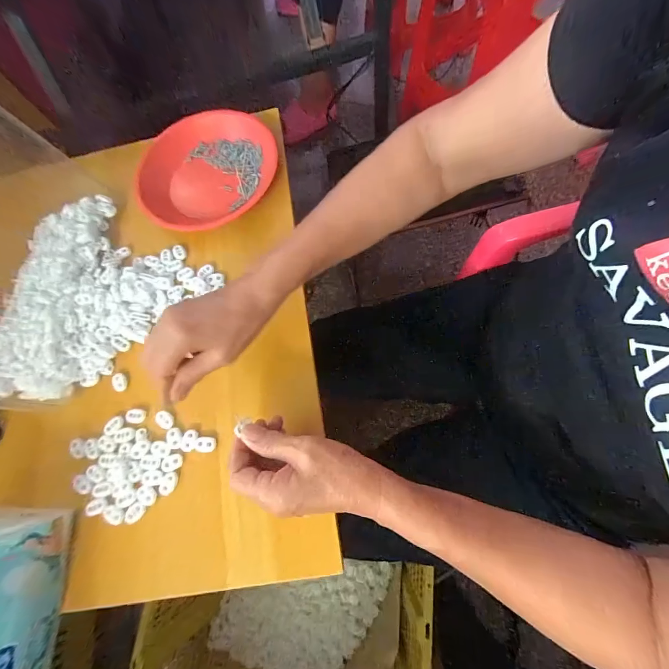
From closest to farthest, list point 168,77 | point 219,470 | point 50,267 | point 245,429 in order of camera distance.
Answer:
1. point 245,429
2. point 219,470
3. point 50,267
4. point 168,77

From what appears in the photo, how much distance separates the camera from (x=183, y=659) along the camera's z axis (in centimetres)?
65.8

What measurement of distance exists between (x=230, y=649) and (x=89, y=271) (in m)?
0.782

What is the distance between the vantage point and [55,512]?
13.23 inches

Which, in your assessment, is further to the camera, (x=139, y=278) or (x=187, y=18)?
(x=187, y=18)

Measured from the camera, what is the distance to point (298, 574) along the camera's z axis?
302 millimetres

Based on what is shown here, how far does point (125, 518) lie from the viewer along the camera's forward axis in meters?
0.334

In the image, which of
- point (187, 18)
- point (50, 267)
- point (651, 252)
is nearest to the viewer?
point (651, 252)

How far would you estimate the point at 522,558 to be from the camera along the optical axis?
24.1cm

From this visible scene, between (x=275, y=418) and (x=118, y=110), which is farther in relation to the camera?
(x=118, y=110)

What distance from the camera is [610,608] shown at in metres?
0.213

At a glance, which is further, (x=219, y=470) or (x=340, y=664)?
(x=340, y=664)

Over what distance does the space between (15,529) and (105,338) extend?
0.648 ft

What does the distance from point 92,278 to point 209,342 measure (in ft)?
0.832

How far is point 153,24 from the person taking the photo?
570 millimetres

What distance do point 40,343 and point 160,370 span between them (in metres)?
0.224

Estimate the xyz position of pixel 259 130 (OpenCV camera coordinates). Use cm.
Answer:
(-10.3, -27.9, 45.5)

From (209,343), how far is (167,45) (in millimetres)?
665

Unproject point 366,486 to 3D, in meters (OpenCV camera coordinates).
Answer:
(0.025, 0.118, 0.258)

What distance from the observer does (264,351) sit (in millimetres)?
376

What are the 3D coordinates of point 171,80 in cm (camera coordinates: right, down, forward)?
(-32.8, -51.2, 66.7)

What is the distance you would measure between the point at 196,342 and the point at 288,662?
747 millimetres

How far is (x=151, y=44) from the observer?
60.2 centimetres
